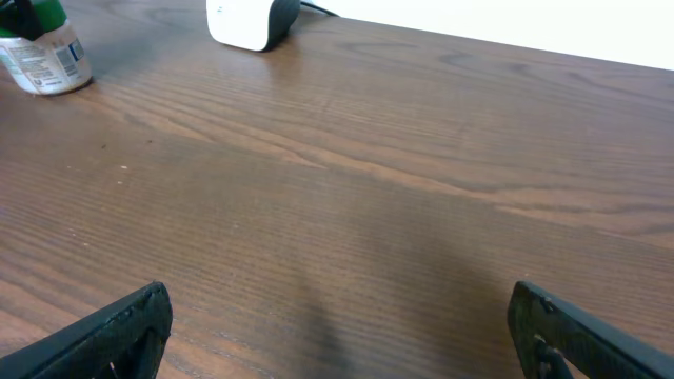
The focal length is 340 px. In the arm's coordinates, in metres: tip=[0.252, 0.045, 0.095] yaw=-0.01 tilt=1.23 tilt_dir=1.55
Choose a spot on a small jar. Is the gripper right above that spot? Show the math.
Small jar: pixel (41, 53)
Spot straight below the gripper: below the picture
Error right in the picture ≈ -0.275 m
Error up in the picture ≈ 0.271 m
Picture right, in the arm's axes = (cos(yaw), sin(yaw)) = (cos(-0.01), sin(-0.01)) = (1.000, -0.010)
Picture up, in the arm's axes = (-sin(yaw), cos(yaw)) = (0.010, 1.000)
Move = error right * picture right + error up * picture up = -0.275 * (1.000, -0.010) + 0.271 * (0.010, 1.000) = (-0.272, 0.274) m
New position = tip + move = (0.252, 0.045) + (-0.272, 0.274) = (-0.020, 0.319) m
Length of the move = sqrt((-0.272)^2 + 0.274^2) = 0.386 m
Lined up (within 0.02 m)? 0.386 >= 0.02, so no
